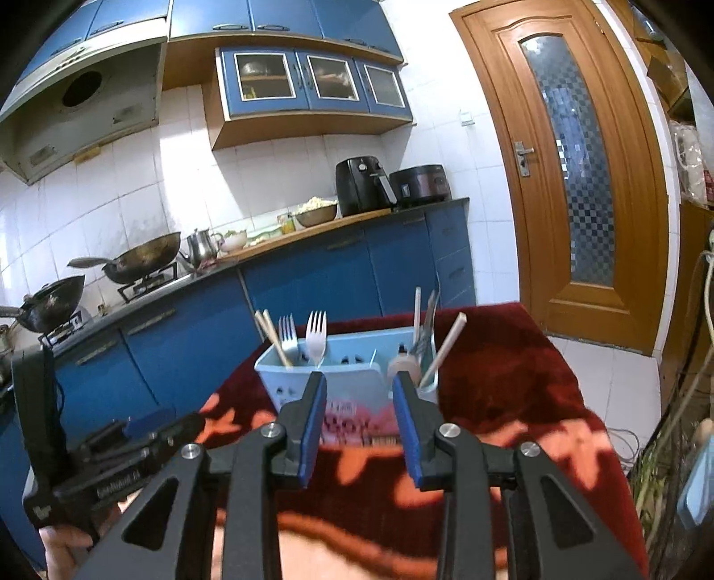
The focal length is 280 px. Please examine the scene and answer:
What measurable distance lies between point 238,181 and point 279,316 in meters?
0.761

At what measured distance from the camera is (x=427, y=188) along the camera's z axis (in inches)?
50.37

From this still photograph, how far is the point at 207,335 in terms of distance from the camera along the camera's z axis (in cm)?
66.5

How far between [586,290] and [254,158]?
5.827 ft

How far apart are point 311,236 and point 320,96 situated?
2.417 feet

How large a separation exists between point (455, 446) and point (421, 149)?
1.714m

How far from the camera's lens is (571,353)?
1.067 m

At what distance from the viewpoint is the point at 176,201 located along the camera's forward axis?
3.051 feet

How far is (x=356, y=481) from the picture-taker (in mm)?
232

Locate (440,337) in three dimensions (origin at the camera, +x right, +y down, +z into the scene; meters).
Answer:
(0.141, 0.048, 0.453)

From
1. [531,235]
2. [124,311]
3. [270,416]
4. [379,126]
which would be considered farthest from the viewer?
[379,126]

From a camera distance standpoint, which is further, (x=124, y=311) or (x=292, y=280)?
(x=292, y=280)

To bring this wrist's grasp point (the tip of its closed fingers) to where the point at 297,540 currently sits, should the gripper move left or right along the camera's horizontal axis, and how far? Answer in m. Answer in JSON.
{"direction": "left", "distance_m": 0.055}

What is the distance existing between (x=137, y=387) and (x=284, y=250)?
1.943 ft

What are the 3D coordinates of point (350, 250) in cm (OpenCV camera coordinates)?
(-2.4, -20.6, 93.9)

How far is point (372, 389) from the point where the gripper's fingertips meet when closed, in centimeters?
12.3

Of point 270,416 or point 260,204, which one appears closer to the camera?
point 270,416

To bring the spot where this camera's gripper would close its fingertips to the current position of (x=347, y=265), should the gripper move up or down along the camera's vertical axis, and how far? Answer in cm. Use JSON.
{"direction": "up", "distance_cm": 18.8}

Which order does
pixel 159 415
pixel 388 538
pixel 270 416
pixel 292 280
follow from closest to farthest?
pixel 388 538 → pixel 159 415 → pixel 270 416 → pixel 292 280

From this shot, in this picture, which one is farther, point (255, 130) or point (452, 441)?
point (255, 130)

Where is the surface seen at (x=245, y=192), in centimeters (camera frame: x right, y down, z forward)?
(-52.9, -55.2, 112.4)

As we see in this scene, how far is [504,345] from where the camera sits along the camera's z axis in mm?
369

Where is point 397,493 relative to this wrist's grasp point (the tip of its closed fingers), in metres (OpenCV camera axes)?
(0.035, 0.132, 0.079)

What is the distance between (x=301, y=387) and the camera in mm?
267

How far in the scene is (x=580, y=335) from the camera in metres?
1.099

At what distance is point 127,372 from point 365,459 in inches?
26.39

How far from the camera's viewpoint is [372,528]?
7.03 inches
